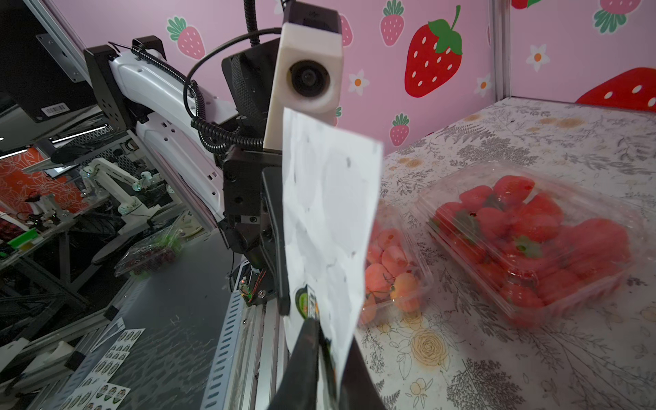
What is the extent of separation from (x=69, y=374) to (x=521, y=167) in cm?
101.7

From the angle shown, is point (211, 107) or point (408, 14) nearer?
point (211, 107)

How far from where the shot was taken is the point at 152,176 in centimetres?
114.9

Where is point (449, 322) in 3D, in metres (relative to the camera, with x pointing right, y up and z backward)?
(0.154, -0.139, -0.281)

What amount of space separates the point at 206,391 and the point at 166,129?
382 millimetres

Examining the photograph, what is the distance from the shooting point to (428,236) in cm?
40.2

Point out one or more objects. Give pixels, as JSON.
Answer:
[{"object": "green sticker", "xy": [303, 302]}]

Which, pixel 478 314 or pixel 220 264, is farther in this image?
pixel 220 264

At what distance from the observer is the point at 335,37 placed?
14.6cm

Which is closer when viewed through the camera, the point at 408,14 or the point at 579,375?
the point at 579,375

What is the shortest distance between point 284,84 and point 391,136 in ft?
2.22

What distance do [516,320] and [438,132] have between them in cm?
56.6

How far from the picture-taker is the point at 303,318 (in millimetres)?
101

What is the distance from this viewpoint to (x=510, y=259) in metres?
0.24

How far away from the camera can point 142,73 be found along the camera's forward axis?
1.022 feet

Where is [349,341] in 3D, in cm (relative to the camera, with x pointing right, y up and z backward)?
(0.7, -3.6, -6.3)

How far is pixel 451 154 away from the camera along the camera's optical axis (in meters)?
0.57

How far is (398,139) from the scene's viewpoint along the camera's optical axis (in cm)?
76.3
